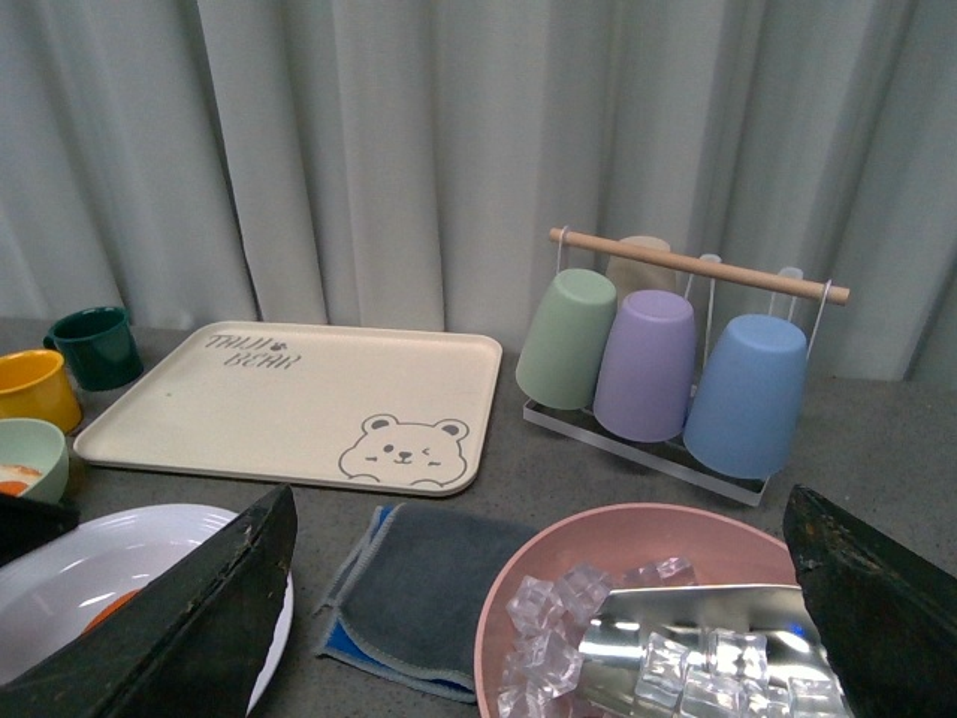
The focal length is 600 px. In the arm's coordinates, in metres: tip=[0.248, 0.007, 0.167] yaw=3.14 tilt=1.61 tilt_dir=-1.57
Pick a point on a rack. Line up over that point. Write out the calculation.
Rack: at (703, 268)
Going straight down, the gripper lands: below the picture
Error right in the picture ≈ 0.174 m
Error up in the picture ≈ 0.398 m
Picture right, in the arm's axes = (cos(yaw), sin(yaw)) = (cos(3.14), sin(3.14)) = (-1.000, 0.002)
Picture up, in the arm's axes = (-sin(yaw), cos(yaw)) = (-0.002, -1.000)
Move = error right · picture right + error up · picture up = 0.174 · (-1.000, 0.002) + 0.398 · (-0.002, -1.000) = (-0.175, -0.398) m
Goal = tip + move = (0.248, 0.007) + (-0.175, -0.398) = (0.073, -0.391) m
Length of the move = √((-0.175)² + (-0.398)²) = 0.435 m
Lined up already (within 0.02 m)? 0.435 ≥ 0.02, so no
